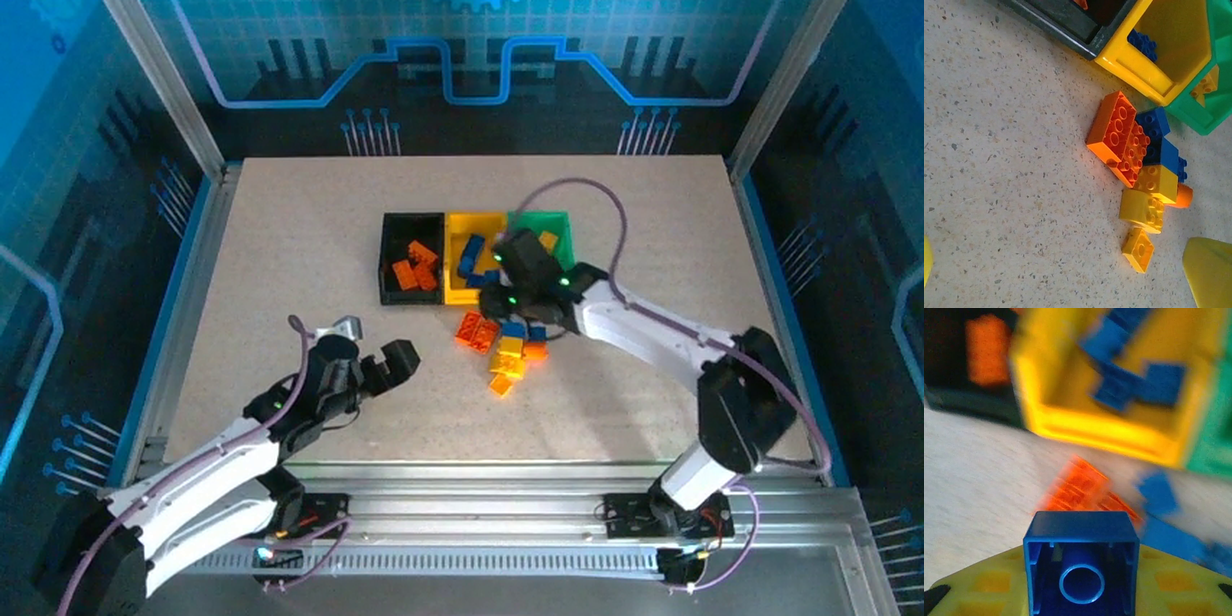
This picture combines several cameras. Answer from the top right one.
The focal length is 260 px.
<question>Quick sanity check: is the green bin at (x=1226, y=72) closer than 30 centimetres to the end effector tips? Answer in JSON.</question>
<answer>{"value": false}</answer>
